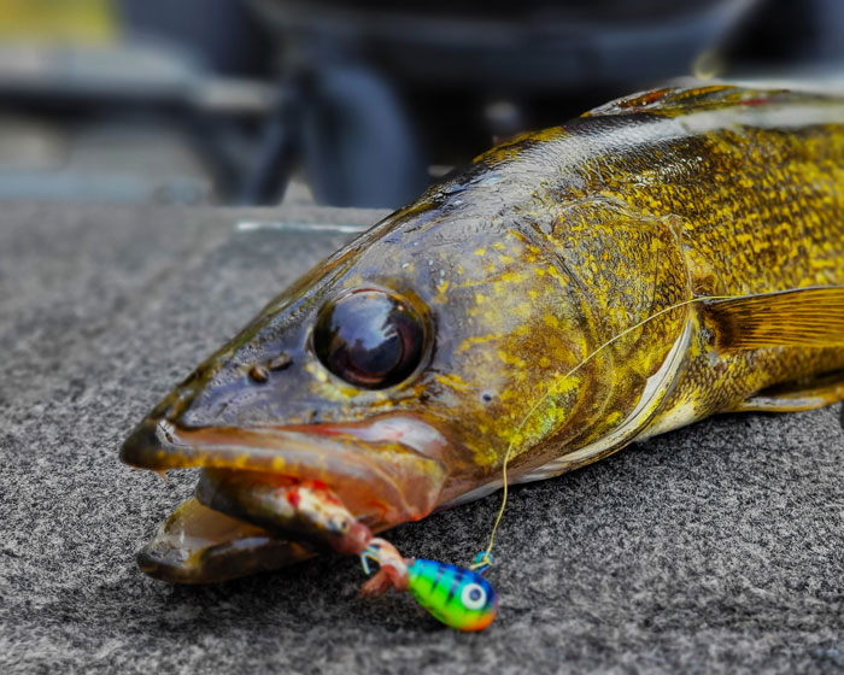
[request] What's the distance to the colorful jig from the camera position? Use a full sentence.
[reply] In this image, the depth of the colorful jig is roughly 237 mm.
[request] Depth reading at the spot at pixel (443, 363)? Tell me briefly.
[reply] The spot at pixel (443, 363) sits 247 mm from the camera.
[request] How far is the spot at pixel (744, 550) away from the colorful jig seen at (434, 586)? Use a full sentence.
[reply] A string stretched from the spot at pixel (744, 550) to the colorful jig seen at (434, 586) would measure 71 mm.
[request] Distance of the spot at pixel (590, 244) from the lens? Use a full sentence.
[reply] The spot at pixel (590, 244) has a depth from the camera of 267 mm.
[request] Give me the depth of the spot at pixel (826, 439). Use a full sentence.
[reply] Measured from the camera, the spot at pixel (826, 439) is 310 mm away.
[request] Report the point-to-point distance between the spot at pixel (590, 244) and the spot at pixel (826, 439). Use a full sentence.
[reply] Going straight from the spot at pixel (590, 244) to the spot at pixel (826, 439) covers 85 mm.
